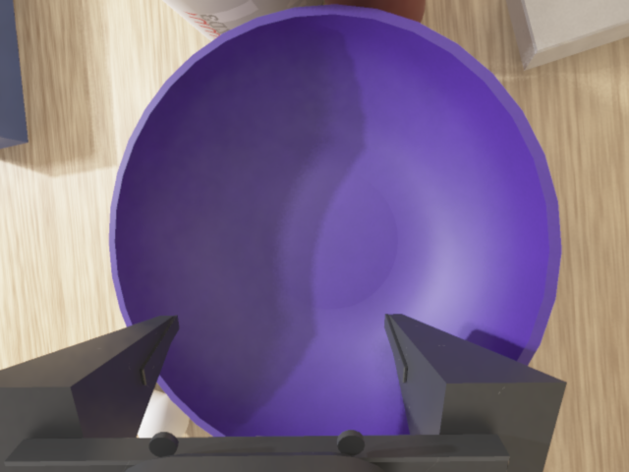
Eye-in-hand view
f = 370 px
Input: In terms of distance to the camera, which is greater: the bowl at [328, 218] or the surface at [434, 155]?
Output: The bowl at [328, 218].
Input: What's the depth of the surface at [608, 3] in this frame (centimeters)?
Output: Around 12.2 centimeters.
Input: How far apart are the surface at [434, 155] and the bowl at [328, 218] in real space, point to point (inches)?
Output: Around 2.0 inches.
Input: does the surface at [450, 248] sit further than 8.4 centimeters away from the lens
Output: Yes.
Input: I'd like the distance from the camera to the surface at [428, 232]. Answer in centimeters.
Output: Around 15.1 centimeters.
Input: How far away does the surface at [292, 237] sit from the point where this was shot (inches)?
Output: Around 6.7 inches.
